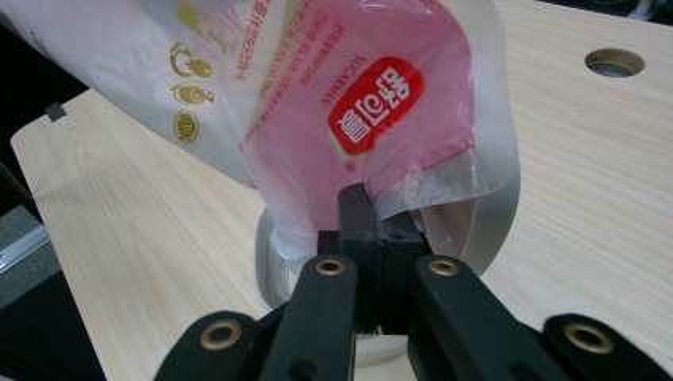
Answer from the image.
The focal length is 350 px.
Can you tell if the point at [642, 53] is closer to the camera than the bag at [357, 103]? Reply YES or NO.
NO
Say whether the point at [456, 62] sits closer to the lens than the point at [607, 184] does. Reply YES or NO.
YES
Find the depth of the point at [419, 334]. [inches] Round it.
3 inches
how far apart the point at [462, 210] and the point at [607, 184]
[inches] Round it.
10 inches
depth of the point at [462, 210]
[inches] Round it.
4 inches
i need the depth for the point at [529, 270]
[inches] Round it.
9 inches
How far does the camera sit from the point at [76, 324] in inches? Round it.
14 inches
